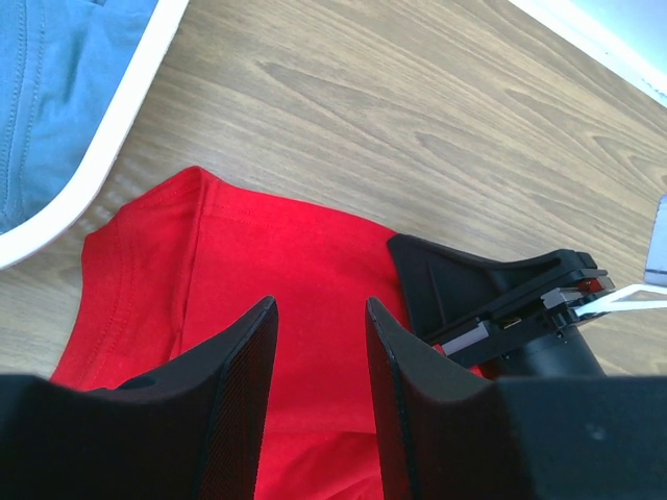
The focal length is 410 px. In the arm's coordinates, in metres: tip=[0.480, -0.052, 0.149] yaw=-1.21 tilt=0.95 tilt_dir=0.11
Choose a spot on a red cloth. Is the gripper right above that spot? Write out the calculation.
Red cloth: pixel (195, 250)
Where the gripper would land: (265, 290)
Gap right in the picture ≈ -0.044 m
Gap up in the picture ≈ 0.026 m
Picture right, in the arm's axes = (cos(yaw), sin(yaw)) = (cos(-1.21), sin(-1.21)) = (0.353, -0.936)
Picture up, in the arm's axes = (-sin(yaw), cos(yaw)) = (0.936, 0.353)
Move = gap right * picture right + gap up * picture up = -0.044 * (0.353, -0.936) + 0.026 * (0.936, 0.353) = (0.009, 0.050) m
New position = tip + move = (0.480, -0.052) + (0.009, 0.050) = (0.489, -0.002) m
Distance to move = sqrt(0.009^2 + 0.050^2) = 0.051 m
Lined up (within 0.02 m)? 0.051 >= 0.02, so no
